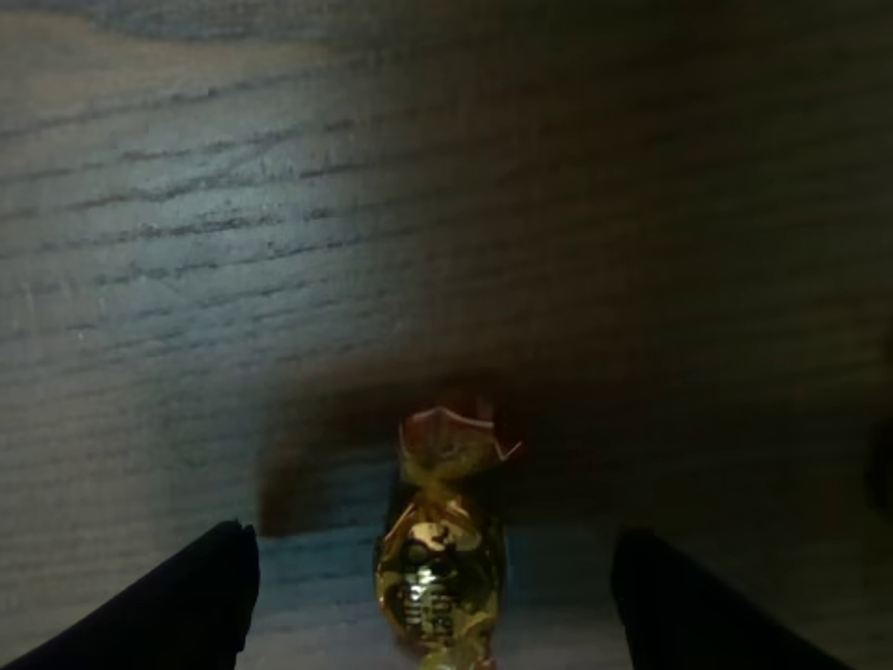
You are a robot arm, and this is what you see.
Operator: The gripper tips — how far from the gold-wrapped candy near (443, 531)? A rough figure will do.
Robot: Approx. 1 centimeter
